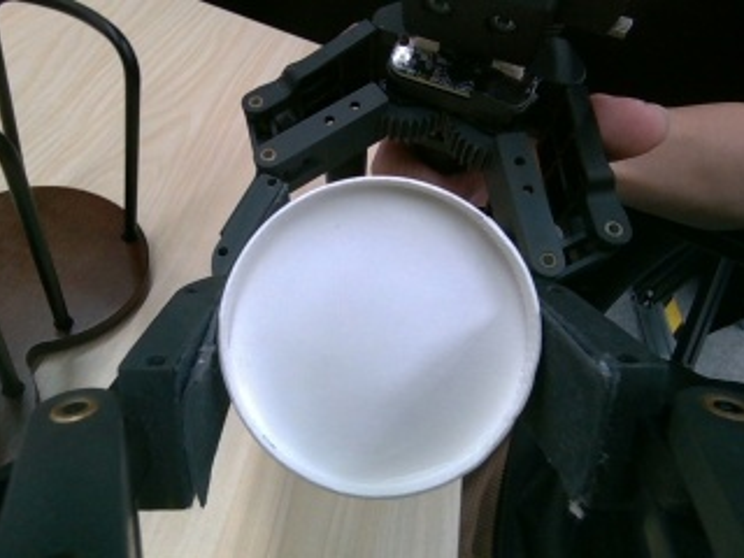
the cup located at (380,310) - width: 0.05 metres
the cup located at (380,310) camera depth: 0.09 metres
